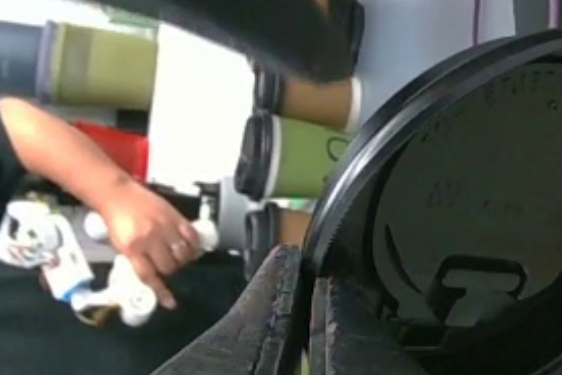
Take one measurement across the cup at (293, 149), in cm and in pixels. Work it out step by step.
True size: about 7.6 cm
Edge pixels: (282, 197), (300, 120)
Size in pixels = sqrt((300 - 282)^2 + (197 - 120)^2) = 79 px
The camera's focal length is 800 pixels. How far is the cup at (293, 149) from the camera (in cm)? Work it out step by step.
Depth = focal length * true size / size in pixels = 800 * 7.6 / 79 = 77.0 cm
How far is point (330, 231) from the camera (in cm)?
13.3
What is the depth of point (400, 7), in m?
0.751
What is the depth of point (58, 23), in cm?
243.1
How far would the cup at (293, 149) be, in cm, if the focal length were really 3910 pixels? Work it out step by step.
Depth = focal length * true size / size in pixels = 3910 * 7.6 / 79 = 376.2 cm
